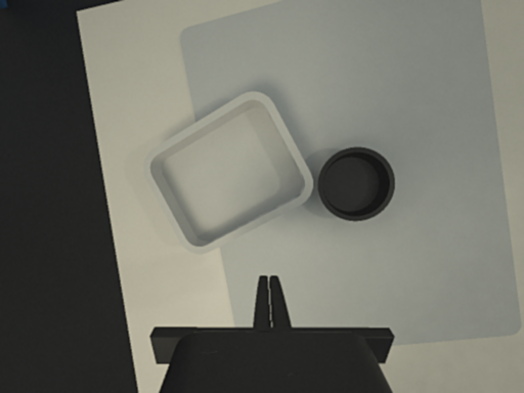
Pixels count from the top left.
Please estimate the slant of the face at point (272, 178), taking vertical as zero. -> 90 degrees.
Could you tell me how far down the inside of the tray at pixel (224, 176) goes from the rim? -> 2.0 cm.
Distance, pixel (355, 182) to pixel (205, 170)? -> 15.6 cm.
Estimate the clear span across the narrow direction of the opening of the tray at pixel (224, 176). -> 10.1 cm.
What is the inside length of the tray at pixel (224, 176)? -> 12.9 cm.
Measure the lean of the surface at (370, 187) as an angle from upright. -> 90 degrees.
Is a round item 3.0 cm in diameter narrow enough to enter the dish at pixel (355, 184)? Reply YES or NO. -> YES.
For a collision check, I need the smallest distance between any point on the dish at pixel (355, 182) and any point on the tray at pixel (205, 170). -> 0.6 cm.
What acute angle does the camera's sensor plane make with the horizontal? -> 7 degrees.
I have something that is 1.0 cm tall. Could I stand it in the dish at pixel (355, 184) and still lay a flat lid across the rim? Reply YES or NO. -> YES.
